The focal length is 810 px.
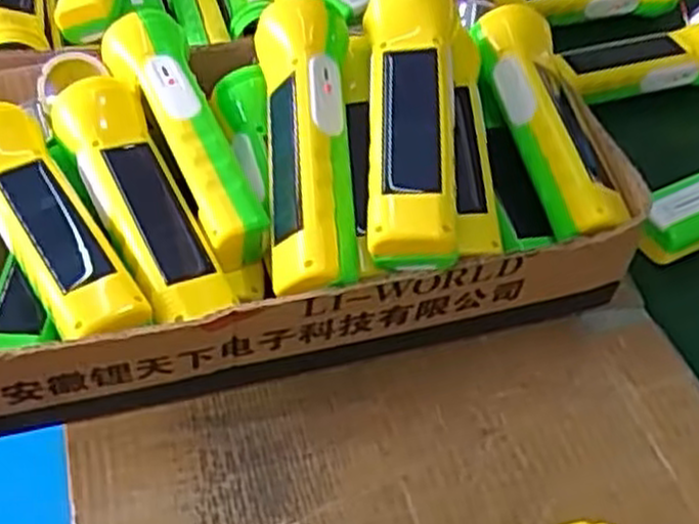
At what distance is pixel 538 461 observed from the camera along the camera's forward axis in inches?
16.78

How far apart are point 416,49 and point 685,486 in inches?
10.25

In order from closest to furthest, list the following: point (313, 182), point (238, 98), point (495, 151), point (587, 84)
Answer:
point (313, 182)
point (238, 98)
point (495, 151)
point (587, 84)

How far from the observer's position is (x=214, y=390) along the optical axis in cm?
42.9

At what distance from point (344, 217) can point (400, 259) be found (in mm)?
35

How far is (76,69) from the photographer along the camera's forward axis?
1.507 ft

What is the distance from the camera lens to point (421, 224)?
1.259 ft

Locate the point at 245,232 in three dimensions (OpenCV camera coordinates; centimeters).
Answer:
(-5.4, -1.5, 41.9)

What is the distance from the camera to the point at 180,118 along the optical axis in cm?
44.6

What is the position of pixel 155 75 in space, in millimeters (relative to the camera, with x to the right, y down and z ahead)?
(-111, -107, 452)

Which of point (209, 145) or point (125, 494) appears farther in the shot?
point (209, 145)

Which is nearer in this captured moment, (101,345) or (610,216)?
(101,345)

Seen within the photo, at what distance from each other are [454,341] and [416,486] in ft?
0.312

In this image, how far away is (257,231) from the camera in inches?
16.57

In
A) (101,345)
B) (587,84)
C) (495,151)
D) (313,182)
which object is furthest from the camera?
(587,84)

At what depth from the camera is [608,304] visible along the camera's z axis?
1.628 ft

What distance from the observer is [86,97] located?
17.43 inches

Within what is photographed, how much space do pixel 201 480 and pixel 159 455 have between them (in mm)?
26

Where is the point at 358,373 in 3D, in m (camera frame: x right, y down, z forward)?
(0.005, 0.061, 0.453)

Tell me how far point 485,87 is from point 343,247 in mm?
182

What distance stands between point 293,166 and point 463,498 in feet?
0.612

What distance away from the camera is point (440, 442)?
0.426m
